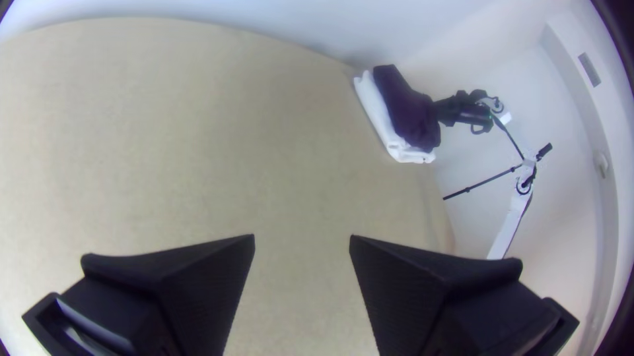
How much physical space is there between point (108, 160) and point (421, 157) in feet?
2.117

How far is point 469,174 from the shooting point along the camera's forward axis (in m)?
1.458

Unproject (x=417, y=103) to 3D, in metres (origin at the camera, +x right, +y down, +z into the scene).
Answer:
(0.305, -0.208, 0.517)

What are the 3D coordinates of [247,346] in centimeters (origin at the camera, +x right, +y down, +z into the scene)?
(-5.0, 15.7, 17.2)

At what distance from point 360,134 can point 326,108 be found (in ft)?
0.306

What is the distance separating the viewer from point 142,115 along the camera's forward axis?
19.0cm

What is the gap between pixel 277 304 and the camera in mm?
209

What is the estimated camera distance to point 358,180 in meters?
0.377

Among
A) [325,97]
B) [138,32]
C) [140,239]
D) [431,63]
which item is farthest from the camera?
[431,63]

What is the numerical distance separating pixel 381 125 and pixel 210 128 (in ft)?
1.189

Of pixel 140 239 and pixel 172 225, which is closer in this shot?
pixel 140 239

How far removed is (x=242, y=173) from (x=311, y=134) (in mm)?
143

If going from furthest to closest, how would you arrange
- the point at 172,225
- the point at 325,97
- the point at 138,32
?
the point at 325,97 → the point at 138,32 → the point at 172,225

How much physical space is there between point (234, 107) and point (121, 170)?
0.521ft

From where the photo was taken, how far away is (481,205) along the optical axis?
1.162 metres

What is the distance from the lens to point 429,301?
46 mm

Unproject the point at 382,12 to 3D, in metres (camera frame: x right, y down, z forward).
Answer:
(0.276, -0.574, 0.571)

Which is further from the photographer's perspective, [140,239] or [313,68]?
[313,68]

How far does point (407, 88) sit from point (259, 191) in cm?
49.7

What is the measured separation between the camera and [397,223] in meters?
0.407

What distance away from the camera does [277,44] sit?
0.394 m

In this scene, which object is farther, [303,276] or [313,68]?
[313,68]

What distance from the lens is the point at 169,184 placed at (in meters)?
0.189
